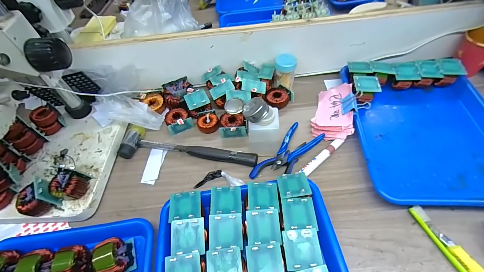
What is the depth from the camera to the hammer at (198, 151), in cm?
45.3
